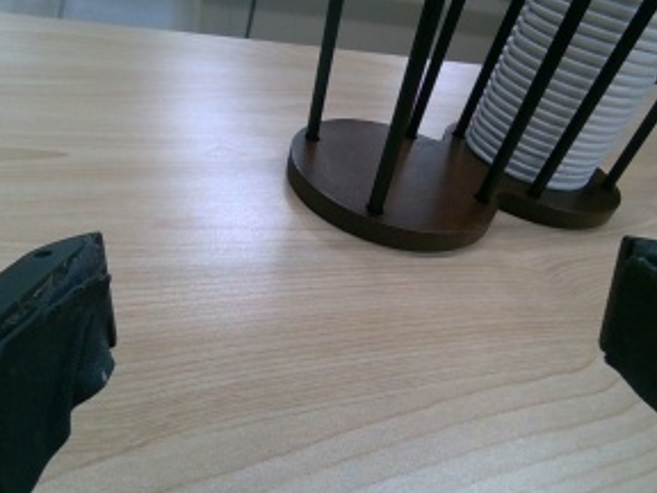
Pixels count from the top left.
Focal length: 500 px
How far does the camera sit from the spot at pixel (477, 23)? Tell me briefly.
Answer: Looks like 68.4 inches.
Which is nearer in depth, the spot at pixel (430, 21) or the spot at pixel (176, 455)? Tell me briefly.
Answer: That's the spot at pixel (176, 455).
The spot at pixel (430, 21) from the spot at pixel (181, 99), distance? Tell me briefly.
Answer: It comes to 6.8 inches.
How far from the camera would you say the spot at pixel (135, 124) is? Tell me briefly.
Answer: 10.0 inches or so.
